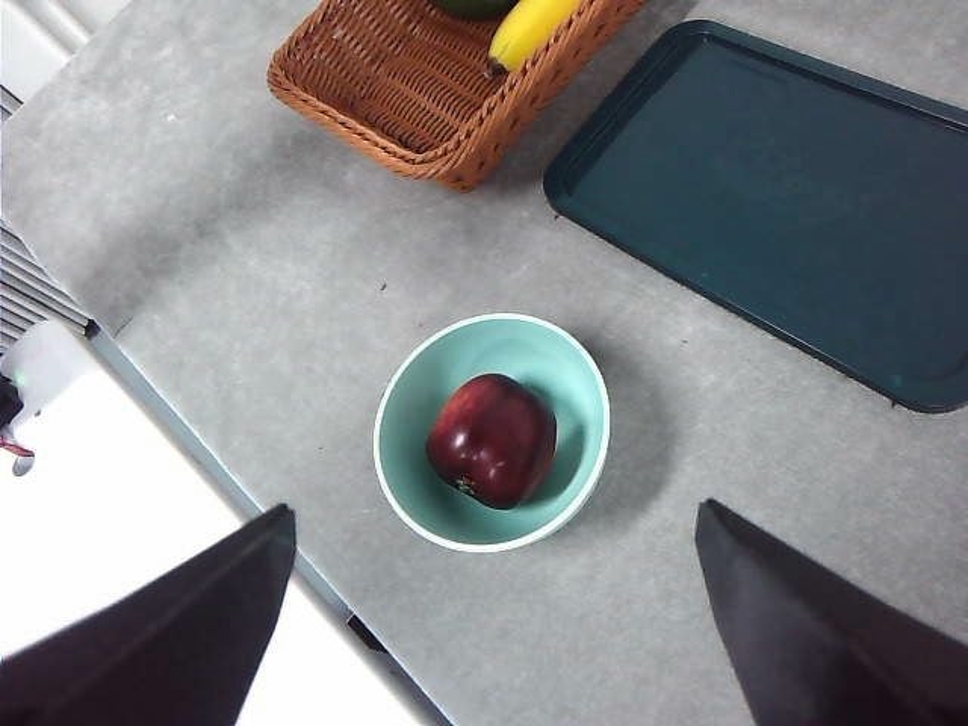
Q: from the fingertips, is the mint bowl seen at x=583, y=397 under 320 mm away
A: Yes
